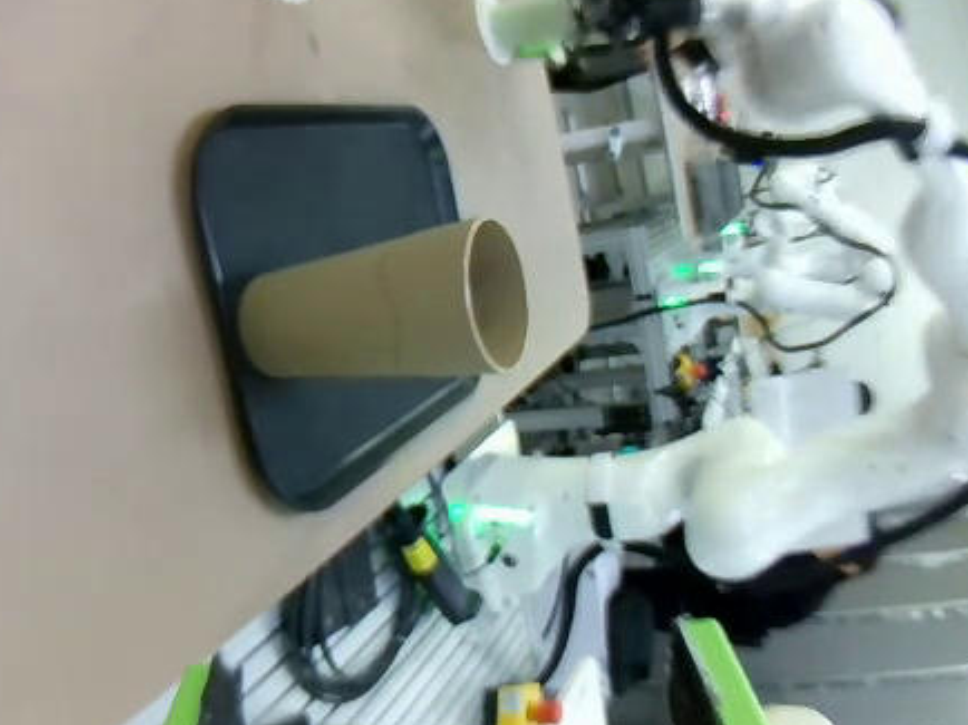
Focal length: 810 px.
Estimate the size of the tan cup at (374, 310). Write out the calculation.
Real span ≈ 17.2 cm
Edges: (238, 329), (526, 291)
Span in the image = √((526 - 238)² + (329 - 291)²) = 290 px
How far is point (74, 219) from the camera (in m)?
0.38
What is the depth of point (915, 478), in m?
0.74
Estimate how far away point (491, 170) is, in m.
0.86
